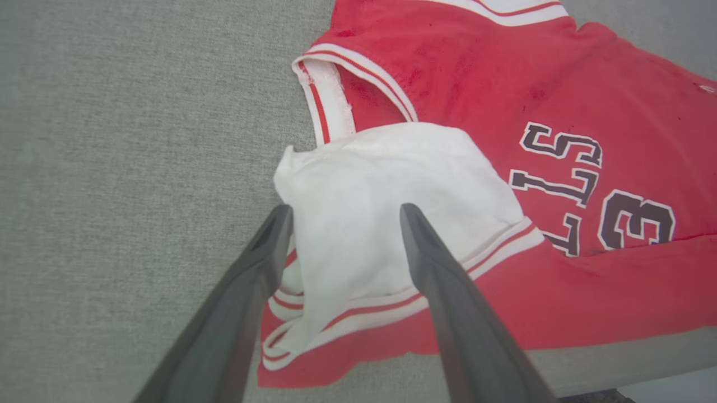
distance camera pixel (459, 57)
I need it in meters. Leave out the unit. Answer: 0.175
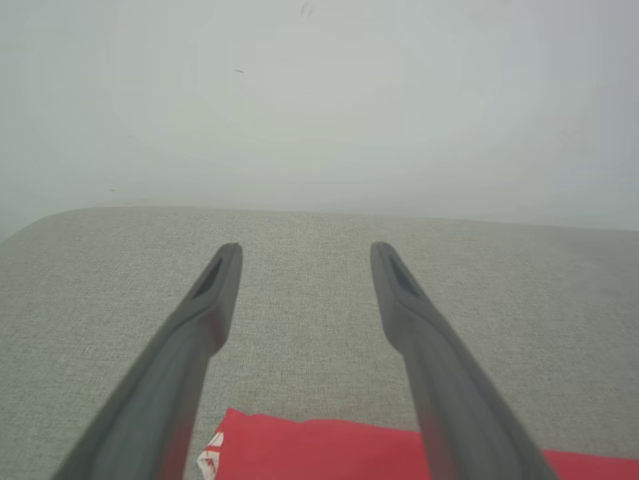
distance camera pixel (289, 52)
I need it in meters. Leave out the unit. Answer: 0.518
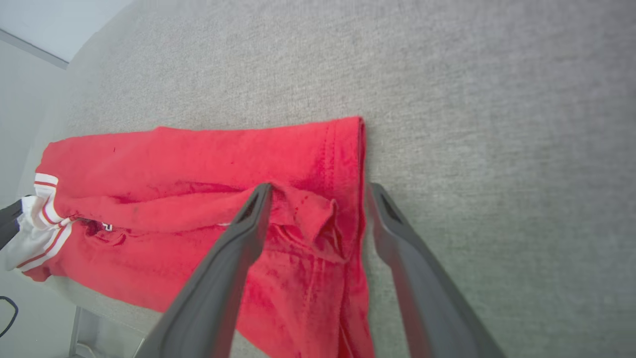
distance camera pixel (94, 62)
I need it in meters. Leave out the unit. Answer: 0.369
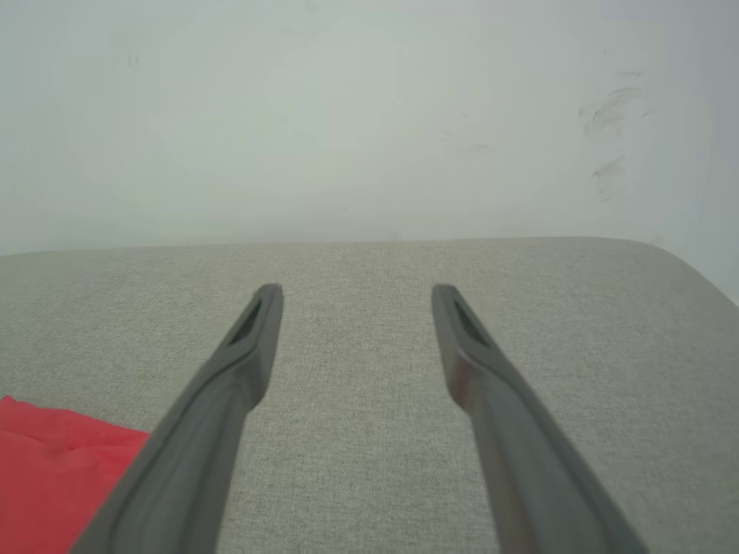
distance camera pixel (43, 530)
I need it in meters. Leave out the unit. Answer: 0.207
